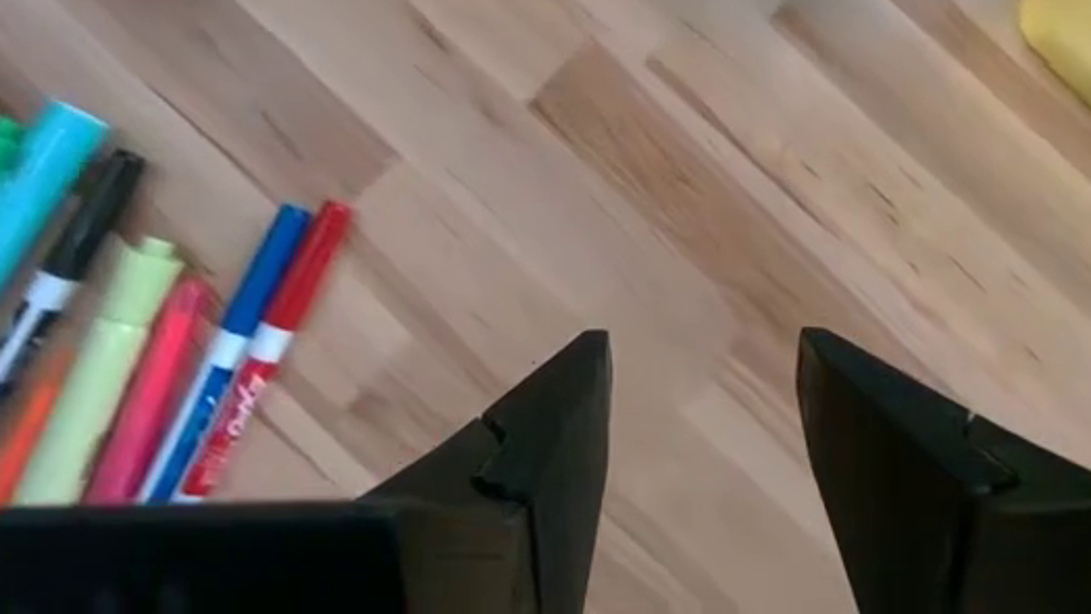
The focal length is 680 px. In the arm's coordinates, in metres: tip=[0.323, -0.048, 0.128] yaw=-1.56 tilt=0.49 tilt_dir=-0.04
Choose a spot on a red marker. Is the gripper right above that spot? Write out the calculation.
Red marker: pixel (290, 309)
Spot straight below the gripper: (662, 341)
Error right in the picture ≈ -0.131 m
Error up in the picture ≈ 0.011 m
Picture right, in the arm's axes = (cos(yaw), sin(yaw)) = (cos(-1.56), sin(-1.56)) = (0.011, -1.000)
Picture up, in the arm's axes = (-sin(yaw), cos(yaw)) = (1.000, 0.011)
Move = error right × picture right + error up × picture up = -0.131 × (0.011, -1.000) + 0.011 × (1.000, 0.011) = (0.010, 0.131) m
New position = tip + move = (0.323, -0.048) + (0.010, 0.131) = (0.333, 0.083) m
Distance to move = √(0.010² + 0.131²) = 0.131 m
Lined up (within 0.02 m)? 0.131 ≥ 0.02, so no
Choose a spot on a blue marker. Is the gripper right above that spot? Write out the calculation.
Blue marker: pixel (225, 354)
Spot straight below the gripper: (662, 341)
Error right in the picture ≈ -0.150 m
Error up in the picture ≈ -0.004 m
Picture right, in the arm's axes = (cos(yaw), sin(yaw)) = (cos(-1.56), sin(-1.56)) = (0.011, -1.000)
Picture up, in the arm's axes = (-sin(yaw), cos(yaw)) = (1.000, 0.011)
Move = error right × picture right + error up × picture up = -0.150 × (0.011, -1.000) + (-0.004) × (1.000, 0.011) = (-0.006, 0.150) m
New position = tip + move = (0.323, -0.048) + (-0.006, 0.150) = (0.317, 0.102) m
Distance to move = √((-0.006)² + 0.150²) = 0.150 m
Lined up (within 0.02 m)? 0.150 ≥ 0.02, so no
